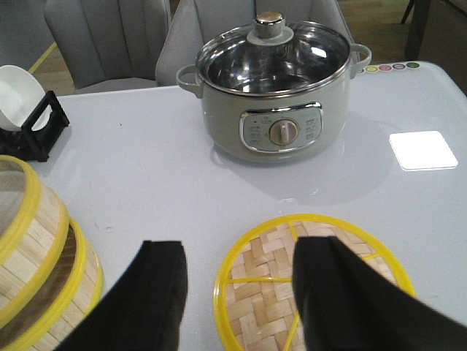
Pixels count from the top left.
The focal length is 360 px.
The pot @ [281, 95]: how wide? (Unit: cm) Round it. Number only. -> 25
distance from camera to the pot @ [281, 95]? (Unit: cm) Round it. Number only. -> 48
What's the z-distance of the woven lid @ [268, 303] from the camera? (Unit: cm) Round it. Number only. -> 39
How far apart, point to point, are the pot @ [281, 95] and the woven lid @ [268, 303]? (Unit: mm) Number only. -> 262
